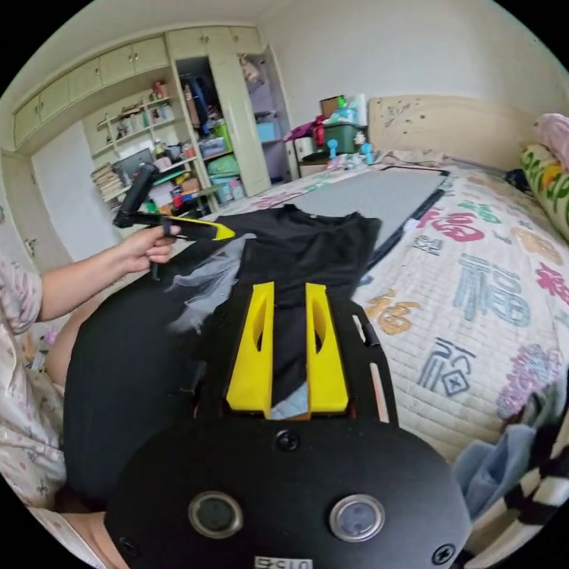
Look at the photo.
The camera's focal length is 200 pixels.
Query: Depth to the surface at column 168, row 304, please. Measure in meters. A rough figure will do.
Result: 0.50 meters
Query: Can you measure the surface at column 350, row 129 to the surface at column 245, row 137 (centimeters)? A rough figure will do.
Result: 219 centimeters
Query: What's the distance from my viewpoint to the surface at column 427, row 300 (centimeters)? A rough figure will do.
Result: 36 centimeters
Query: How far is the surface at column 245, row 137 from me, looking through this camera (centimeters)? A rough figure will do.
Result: 339 centimeters
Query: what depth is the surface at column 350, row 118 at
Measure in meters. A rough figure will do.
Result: 2.25 meters
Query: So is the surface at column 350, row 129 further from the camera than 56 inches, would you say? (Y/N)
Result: Y
